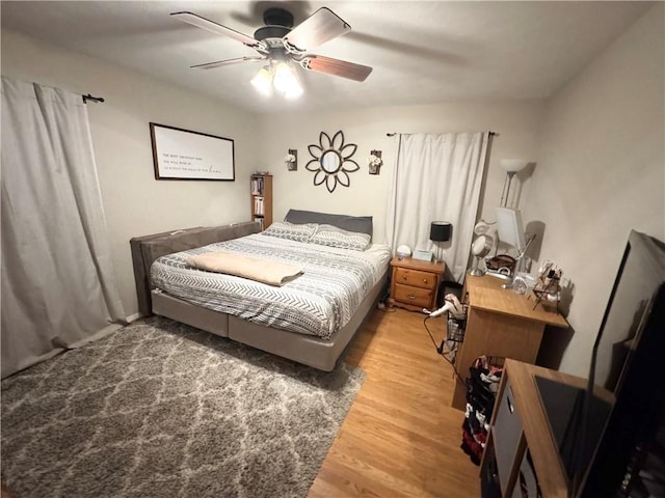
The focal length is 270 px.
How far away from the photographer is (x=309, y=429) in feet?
5.17

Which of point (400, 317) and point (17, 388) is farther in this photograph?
point (400, 317)

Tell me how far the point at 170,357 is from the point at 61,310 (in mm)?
921

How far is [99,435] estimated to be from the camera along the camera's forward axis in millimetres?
1463

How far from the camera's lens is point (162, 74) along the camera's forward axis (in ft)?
8.23

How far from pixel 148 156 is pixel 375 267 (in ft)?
8.36

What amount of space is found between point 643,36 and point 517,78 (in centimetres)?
99

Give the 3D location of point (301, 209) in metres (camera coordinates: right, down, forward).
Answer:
(-0.46, -0.60, 3.97)

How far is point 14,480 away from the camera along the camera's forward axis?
48.6 inches

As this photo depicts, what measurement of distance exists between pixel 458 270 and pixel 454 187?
3.24 ft

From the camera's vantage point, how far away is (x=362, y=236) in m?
3.36

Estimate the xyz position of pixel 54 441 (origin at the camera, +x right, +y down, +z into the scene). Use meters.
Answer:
(-1.47, 1.02, 1.41)

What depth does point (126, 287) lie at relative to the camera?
259 centimetres

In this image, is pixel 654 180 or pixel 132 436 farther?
pixel 132 436

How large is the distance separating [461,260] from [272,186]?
9.31 feet

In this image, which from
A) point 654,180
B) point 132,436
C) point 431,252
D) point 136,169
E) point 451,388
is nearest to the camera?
point 654,180

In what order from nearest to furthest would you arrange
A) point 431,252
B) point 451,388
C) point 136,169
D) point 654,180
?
1. point 654,180
2. point 451,388
3. point 136,169
4. point 431,252

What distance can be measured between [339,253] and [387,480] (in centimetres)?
201

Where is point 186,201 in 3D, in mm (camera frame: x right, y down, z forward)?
(-1698, -550, 3100)

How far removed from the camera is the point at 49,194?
1.98 m

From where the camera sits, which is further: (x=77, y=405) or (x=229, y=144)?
(x=229, y=144)

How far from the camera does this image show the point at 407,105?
3.15 m

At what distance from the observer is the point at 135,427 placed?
1.52m
